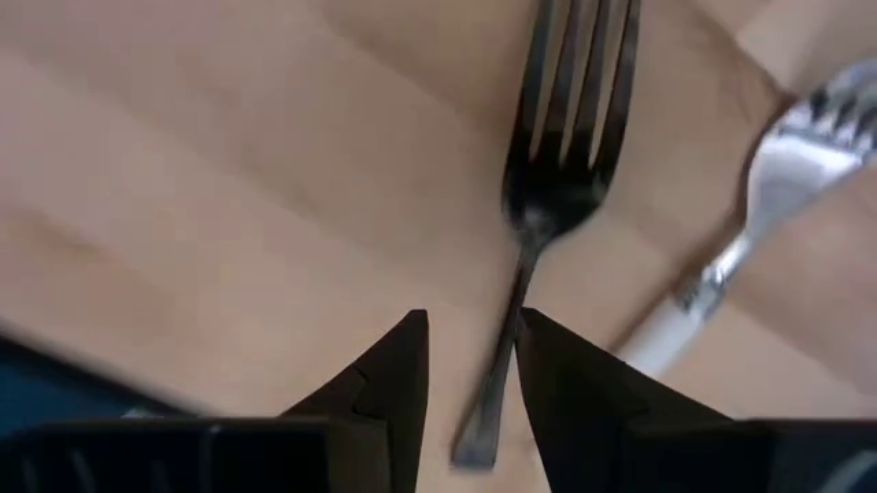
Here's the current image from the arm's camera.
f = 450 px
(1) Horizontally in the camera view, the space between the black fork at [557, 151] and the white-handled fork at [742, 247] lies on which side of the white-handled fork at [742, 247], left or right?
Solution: Left.
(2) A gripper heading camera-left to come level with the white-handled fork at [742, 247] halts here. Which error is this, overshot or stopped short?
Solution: Overshot.
